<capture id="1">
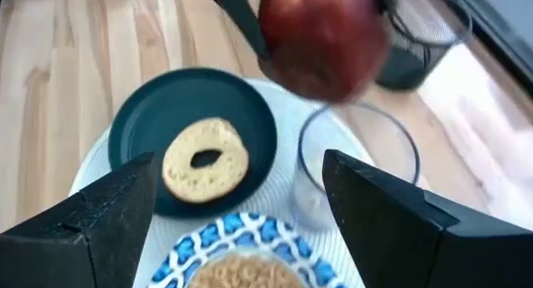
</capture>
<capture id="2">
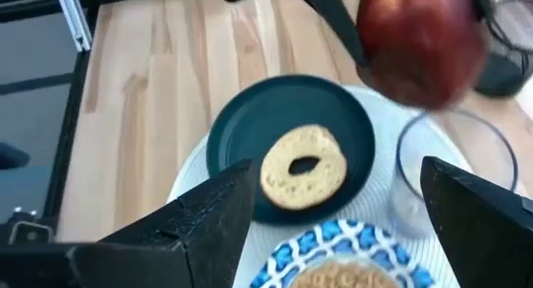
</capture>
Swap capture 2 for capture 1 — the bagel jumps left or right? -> left
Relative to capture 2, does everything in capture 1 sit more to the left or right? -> left
